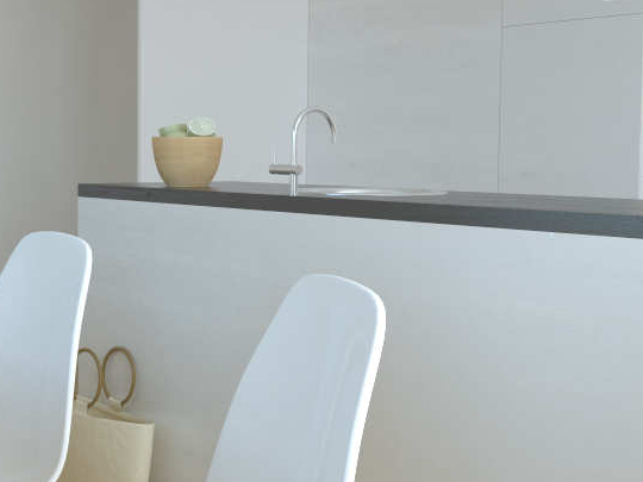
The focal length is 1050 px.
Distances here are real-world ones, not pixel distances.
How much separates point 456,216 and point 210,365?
90 cm

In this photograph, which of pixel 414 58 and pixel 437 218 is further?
pixel 414 58

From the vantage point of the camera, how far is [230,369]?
8.76 ft

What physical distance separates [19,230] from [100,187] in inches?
102

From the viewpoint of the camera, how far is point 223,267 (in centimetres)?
267

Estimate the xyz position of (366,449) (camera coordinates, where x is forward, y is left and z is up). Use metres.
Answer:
(2.35, -0.10, -0.46)

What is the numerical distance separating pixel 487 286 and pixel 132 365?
4.10ft

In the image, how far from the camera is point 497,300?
2.08 m

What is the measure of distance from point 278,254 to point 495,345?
65cm

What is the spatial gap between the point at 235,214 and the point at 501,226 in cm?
80

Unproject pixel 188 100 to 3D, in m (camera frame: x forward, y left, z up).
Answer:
(4.50, 0.57, 0.61)

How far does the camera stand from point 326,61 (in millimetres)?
4894

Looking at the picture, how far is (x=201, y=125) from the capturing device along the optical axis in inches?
117

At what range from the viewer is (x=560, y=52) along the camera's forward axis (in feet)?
13.2

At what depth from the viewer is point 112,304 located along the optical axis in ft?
9.98

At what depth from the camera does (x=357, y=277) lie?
2.34 meters

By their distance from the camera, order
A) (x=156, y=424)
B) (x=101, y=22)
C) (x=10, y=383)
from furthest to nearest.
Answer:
(x=101, y=22) > (x=156, y=424) > (x=10, y=383)

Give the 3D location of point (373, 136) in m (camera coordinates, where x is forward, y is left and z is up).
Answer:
(4.71, -0.23, 0.47)

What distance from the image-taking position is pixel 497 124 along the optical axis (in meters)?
4.24

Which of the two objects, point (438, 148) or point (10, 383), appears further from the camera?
point (438, 148)

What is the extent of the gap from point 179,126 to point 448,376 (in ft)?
4.07

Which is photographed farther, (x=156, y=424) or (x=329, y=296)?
(x=156, y=424)

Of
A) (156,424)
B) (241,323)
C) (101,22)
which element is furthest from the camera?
(101,22)
